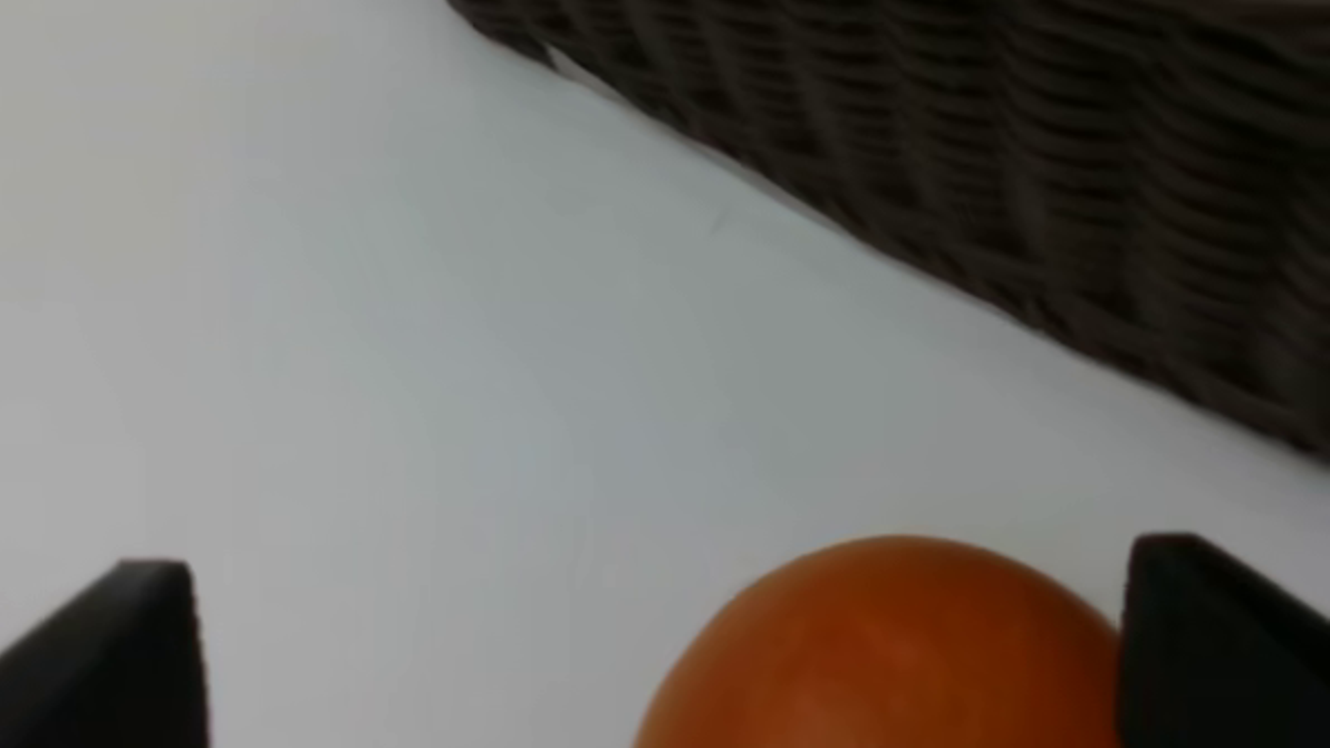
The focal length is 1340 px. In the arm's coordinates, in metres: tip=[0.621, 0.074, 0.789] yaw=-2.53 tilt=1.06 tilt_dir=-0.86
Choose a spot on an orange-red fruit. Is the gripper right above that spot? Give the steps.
Orange-red fruit: at (887, 679)
Where the gripper would land: (709, 735)
Gap right in the picture: about 0.019 m
Gap up in the picture: about 0.003 m
Picture right, in the arm's axes = (cos(yaw), sin(yaw)) = (cos(-2.53), sin(-2.53)) = (-0.819, -0.574)
Picture up, in the arm's axes = (-sin(yaw), cos(yaw)) = (0.574, -0.819)
Move = gap right * picture right + gap up * picture up = 0.019 * (-0.819, -0.574) + 0.003 * (0.574, -0.819) = (-0.014, -0.013) m
Target = tip + move = (0.621, 0.074) + (-0.014, -0.013) = (0.607, 0.061) m
Distance to move = sqrt((-0.014)^2 + (-0.013)^2) = 0.019 m
Lined up (within 0.02 m)? 0.019 < 0.02, so yes
